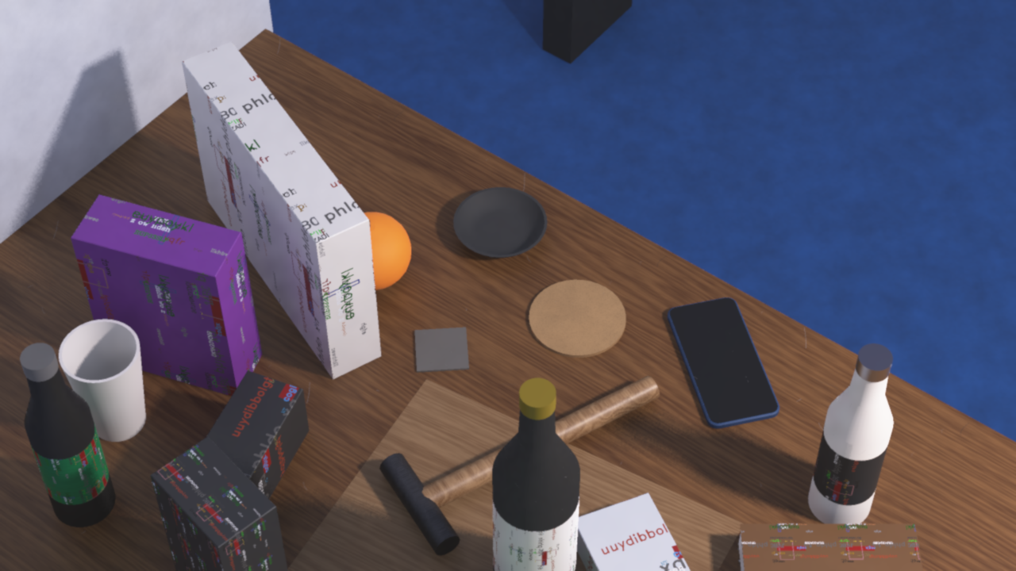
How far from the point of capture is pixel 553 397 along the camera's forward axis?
1.499 meters

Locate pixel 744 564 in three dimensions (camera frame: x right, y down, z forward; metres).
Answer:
(0.219, 0.258, 1.709)

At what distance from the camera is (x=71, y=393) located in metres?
1.665

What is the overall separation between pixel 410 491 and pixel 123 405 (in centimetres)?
29.1

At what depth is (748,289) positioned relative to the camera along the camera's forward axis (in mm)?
2886

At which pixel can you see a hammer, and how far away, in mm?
(480, 469), 1785 mm

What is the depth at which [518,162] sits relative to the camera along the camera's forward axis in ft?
10.036

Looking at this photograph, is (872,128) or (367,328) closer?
(367,328)

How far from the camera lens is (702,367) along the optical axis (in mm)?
1885

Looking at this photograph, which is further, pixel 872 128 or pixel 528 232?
pixel 872 128

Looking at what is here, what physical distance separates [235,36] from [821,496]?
897 millimetres

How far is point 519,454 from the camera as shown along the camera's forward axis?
154.9 centimetres

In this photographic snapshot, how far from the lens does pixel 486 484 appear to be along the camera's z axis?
5.920 ft

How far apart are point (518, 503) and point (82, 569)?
17.88 inches

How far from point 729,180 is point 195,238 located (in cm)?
144.5

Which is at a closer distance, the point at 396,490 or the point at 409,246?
the point at 396,490

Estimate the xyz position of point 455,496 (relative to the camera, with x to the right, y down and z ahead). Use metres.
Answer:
(-0.051, 0.202, 1.777)

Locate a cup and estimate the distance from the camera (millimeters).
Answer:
[104,360], 1826 millimeters

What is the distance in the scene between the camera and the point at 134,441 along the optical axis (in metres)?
1.838
